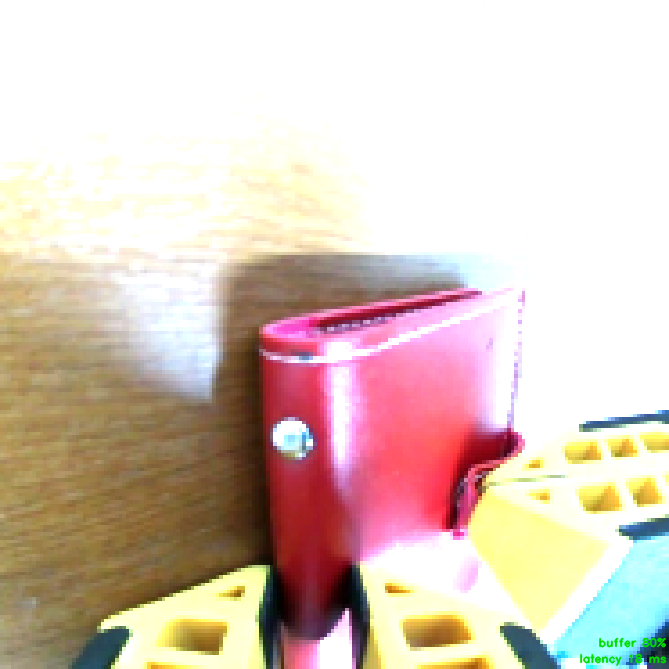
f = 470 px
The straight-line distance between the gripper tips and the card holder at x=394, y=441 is 3cm.
